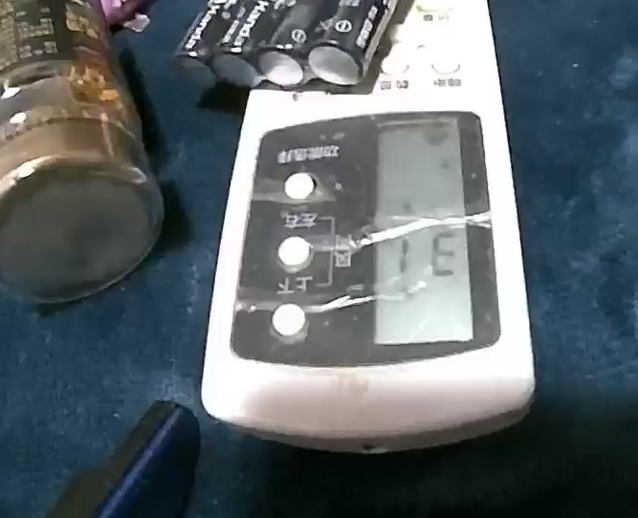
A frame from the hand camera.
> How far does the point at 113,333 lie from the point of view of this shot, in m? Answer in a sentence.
The photo places the point at 113,333 at a depth of 0.142 metres.
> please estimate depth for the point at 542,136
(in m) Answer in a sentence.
The point at 542,136 has a depth from the camera of 0.143 metres.
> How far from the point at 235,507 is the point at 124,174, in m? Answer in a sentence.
The estimated distance from the point at 235,507 to the point at 124,174 is 0.077 metres.
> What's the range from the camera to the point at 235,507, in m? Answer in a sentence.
The camera sees the point at 235,507 at a depth of 0.117 metres.
